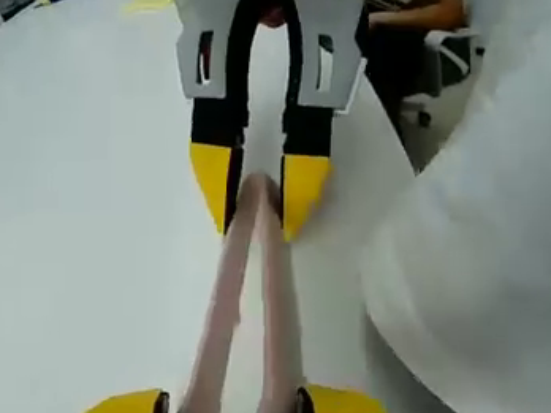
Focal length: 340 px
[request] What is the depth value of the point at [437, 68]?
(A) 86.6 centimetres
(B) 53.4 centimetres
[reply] A
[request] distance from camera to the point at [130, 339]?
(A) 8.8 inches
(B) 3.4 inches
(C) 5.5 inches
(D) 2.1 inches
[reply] C
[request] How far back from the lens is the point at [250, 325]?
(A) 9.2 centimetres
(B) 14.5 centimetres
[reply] B
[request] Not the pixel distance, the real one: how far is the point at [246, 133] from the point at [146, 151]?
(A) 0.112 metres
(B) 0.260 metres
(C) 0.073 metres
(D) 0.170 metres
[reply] C
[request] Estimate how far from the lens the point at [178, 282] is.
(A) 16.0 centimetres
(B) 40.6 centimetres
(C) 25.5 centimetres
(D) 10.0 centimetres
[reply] A
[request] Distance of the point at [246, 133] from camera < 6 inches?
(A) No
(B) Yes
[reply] A
